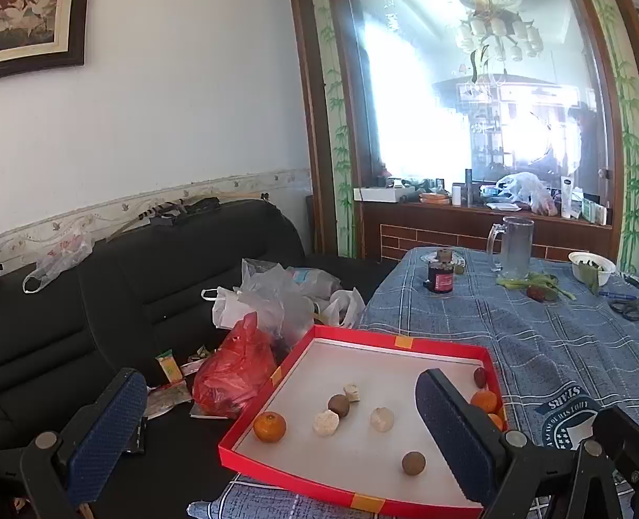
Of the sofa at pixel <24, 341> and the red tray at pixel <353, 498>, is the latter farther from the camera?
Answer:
nope
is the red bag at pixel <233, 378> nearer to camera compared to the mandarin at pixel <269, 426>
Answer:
nope
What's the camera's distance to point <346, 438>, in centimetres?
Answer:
roughly 28.1 cm
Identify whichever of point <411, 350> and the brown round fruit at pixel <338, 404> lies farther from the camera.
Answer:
point <411, 350>
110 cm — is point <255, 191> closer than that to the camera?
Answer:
nope
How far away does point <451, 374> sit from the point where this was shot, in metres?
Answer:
roughly 0.383 m
